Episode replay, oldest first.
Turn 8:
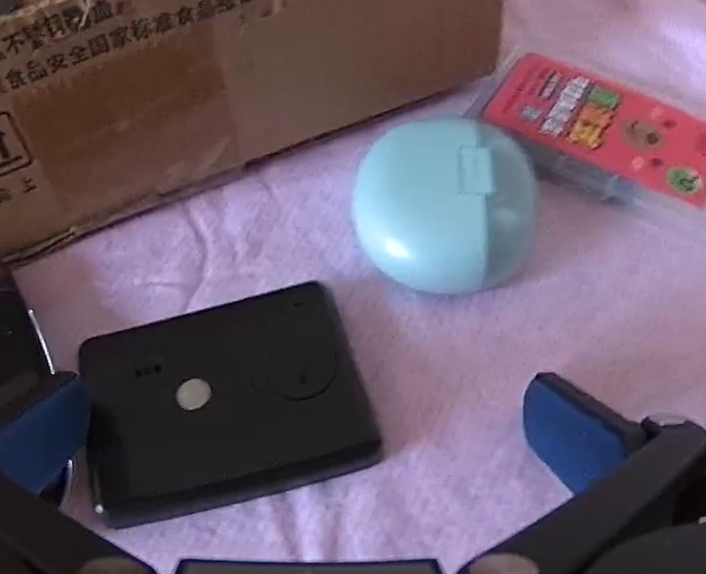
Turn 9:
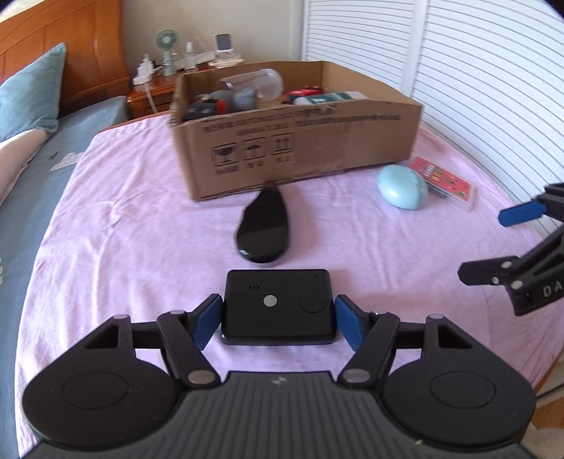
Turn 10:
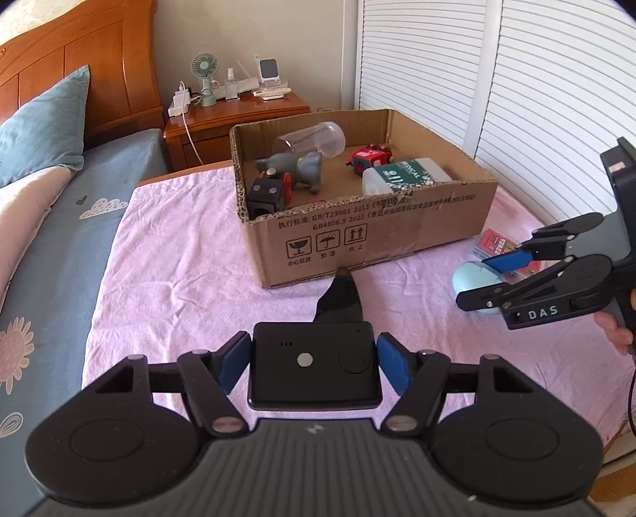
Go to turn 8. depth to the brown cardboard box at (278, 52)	171 mm
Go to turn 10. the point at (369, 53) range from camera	974 mm
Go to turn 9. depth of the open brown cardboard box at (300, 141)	214 mm
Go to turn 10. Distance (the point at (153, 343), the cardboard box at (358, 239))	196 mm
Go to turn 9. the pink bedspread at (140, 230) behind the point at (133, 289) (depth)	39 mm
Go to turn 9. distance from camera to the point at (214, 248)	193 mm
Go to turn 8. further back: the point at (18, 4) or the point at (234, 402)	the point at (18, 4)
